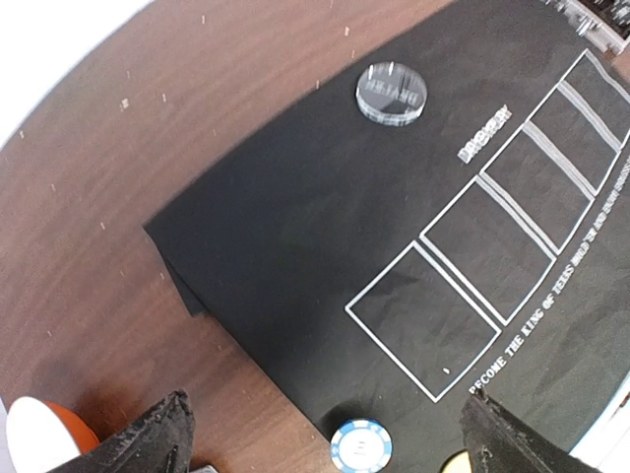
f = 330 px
**Question:** Tell me the distance from the viewpoint to the surface at <438, 457>. (Unit: centimeters)
**Answer:** 20.0 cm from the camera.

**Question:** From this vantage point, how far off is the surface at <238, 76>, in centimeters?
**Answer:** Looks like 28.7 cm.

**Question:** Which one is closer up, the surface at <537, 260> or the surface at <158, 52>?
**Answer:** The surface at <537, 260> is nearer the lens.

**Question:** If I'm looking through this camera, how far away is the surface at <598, 340>, in centimeters?
**Answer:** Close to 20.4 cm.

**Question:** Estimate depth: the surface at <277, 116>. (Unit: centimeters)
**Answer:** I'd say 26.8 cm.

**Question:** Estimate the distance from the camera to the surface at <324, 214>. (Unit: centimeters)
**Answer:** 24.5 cm, roughly.

